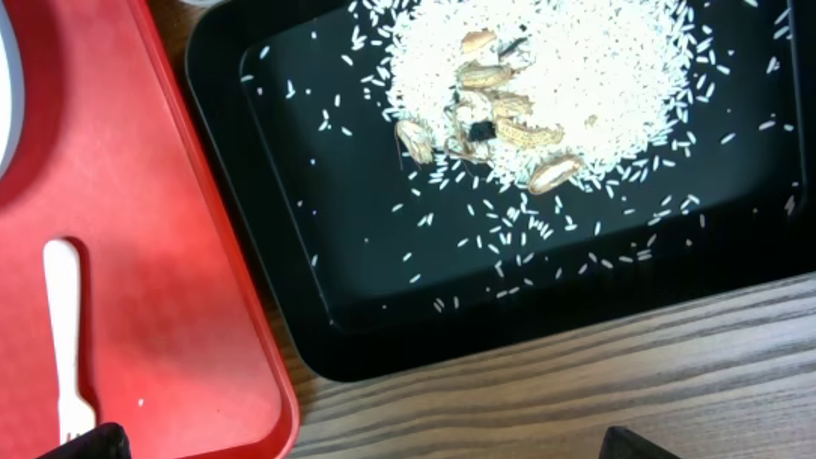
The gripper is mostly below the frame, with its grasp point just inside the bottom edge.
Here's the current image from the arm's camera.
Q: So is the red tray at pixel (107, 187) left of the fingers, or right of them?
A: Left.
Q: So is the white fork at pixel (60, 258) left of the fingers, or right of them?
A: Left.
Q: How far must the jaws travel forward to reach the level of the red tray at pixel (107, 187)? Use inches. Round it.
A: Approximately 8 inches.
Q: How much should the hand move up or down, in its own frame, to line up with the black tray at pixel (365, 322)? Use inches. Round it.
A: Down: 3 inches.
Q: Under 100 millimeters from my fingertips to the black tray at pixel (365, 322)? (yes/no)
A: No.
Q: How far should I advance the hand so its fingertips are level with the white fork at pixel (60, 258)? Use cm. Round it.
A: Approximately 19 centimeters.
